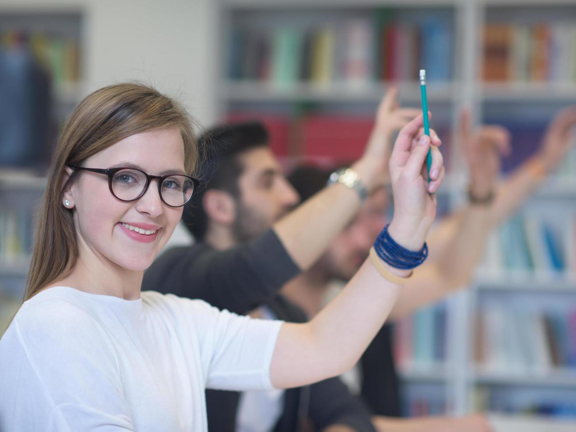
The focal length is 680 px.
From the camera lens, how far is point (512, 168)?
3492mm

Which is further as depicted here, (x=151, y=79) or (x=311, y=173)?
(x=311, y=173)

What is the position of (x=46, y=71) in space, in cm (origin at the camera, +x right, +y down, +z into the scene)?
(-95, -57, 266)

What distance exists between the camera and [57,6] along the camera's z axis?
3681 millimetres

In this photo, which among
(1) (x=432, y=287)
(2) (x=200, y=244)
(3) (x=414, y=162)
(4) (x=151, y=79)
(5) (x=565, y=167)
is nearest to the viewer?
(3) (x=414, y=162)

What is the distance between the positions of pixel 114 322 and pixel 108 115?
0.29 meters

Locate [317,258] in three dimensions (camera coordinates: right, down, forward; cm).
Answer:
(6, 9, 148)

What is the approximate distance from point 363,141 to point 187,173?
8.10 feet

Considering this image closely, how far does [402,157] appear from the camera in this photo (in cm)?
105

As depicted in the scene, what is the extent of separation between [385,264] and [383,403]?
1497 mm

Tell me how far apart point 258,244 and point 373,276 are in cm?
43

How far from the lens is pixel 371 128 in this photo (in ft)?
11.4

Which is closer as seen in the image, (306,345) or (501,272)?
(306,345)

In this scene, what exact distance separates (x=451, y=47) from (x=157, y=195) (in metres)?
2.87

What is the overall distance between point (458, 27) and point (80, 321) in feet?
10.1

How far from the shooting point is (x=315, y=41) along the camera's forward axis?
3.62 m

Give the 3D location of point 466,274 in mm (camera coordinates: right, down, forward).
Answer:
(588, 193, 2232)

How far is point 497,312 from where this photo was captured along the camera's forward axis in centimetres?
349

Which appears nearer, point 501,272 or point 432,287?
point 432,287

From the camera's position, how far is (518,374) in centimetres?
340

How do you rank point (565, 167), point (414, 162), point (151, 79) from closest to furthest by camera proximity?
point (414, 162)
point (151, 79)
point (565, 167)

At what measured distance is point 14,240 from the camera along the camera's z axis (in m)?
3.67

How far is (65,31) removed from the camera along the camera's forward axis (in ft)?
13.2
